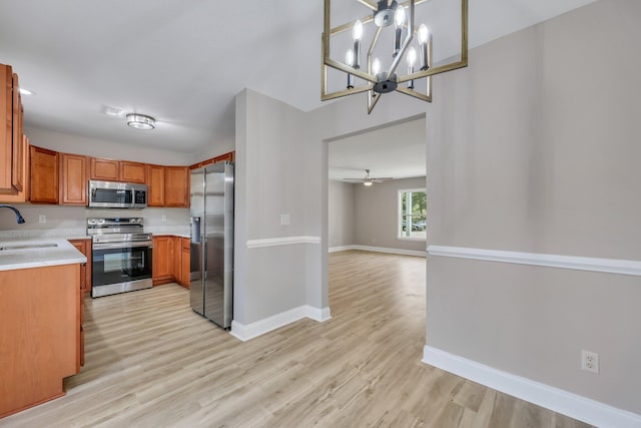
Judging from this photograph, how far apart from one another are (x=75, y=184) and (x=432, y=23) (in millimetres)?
5129

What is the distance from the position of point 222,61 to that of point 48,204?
4001mm

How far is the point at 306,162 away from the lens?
10.8 feet

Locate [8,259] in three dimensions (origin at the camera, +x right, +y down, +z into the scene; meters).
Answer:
(-2.20, 0.32, 1.85)

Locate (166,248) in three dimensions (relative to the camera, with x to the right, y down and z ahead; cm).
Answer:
(-278, 62, 474)

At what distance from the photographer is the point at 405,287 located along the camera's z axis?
462 cm

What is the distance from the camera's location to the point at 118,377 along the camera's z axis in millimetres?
2039

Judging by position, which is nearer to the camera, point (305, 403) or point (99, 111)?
point (305, 403)

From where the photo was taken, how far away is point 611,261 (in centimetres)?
155

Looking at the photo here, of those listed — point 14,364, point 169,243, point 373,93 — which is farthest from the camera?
point 169,243

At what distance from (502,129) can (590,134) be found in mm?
468

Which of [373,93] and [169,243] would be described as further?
[169,243]

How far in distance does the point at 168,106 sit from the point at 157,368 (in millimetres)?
2788

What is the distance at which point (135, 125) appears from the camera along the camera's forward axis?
3486 mm

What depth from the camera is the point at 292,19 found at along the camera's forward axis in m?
1.76

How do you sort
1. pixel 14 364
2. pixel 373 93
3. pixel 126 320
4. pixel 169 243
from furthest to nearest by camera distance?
pixel 169 243, pixel 126 320, pixel 14 364, pixel 373 93

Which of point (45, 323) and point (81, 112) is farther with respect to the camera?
point (81, 112)

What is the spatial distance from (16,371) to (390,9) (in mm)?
2993

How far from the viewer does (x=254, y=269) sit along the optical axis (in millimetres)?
2775

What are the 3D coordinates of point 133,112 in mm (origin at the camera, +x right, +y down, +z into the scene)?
(-2373, -1285, 3330)

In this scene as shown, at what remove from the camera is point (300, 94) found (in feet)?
9.41

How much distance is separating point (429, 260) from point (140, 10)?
2.76 meters

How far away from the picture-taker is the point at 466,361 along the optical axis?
2.06 m
